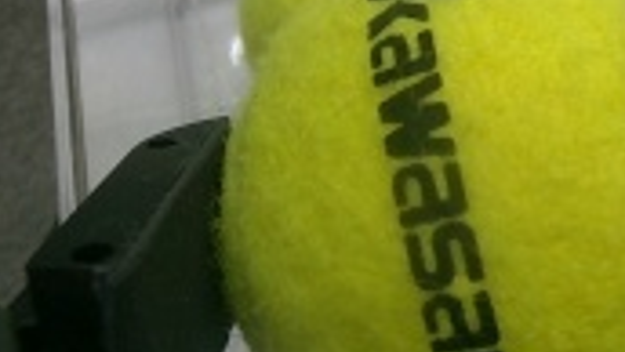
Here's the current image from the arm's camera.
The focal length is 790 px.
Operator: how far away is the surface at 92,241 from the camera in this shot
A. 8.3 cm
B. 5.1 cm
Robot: A
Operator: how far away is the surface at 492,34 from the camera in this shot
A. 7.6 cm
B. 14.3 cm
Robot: A
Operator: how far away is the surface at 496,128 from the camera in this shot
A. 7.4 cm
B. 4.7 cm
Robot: A
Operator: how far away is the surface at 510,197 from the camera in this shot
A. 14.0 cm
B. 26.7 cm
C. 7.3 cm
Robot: C
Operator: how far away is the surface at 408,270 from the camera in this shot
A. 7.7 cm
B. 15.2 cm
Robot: A
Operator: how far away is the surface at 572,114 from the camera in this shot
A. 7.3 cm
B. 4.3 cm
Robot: A
